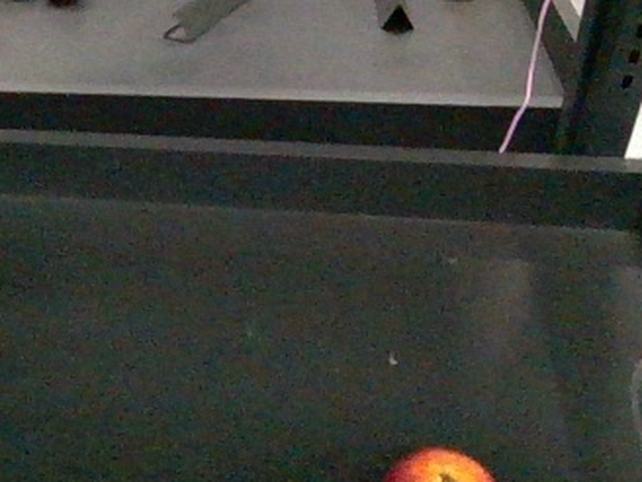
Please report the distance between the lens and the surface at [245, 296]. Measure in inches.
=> 28.1 inches
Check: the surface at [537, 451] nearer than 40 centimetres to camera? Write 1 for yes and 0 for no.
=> 0
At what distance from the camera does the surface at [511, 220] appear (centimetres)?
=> 81.3 centimetres
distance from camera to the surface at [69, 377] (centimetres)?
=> 62.7 centimetres
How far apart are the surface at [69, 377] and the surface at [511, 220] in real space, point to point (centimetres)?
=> 45.9 centimetres
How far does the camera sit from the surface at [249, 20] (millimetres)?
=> 1233 millimetres
